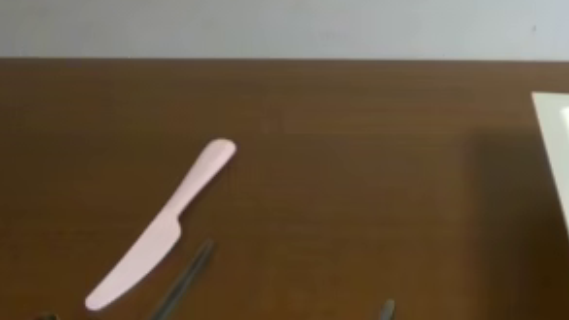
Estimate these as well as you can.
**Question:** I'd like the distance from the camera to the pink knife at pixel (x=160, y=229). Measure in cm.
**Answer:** 39.8 cm

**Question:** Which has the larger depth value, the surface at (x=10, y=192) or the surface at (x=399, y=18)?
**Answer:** the surface at (x=399, y=18)

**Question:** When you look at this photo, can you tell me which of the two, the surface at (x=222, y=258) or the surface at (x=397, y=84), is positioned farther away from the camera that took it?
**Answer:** the surface at (x=397, y=84)

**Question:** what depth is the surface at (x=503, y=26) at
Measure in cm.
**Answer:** 57.6 cm

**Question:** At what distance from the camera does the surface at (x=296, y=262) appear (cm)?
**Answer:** 36.7 cm

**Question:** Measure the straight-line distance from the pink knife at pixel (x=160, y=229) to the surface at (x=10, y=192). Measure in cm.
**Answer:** 12.4 cm

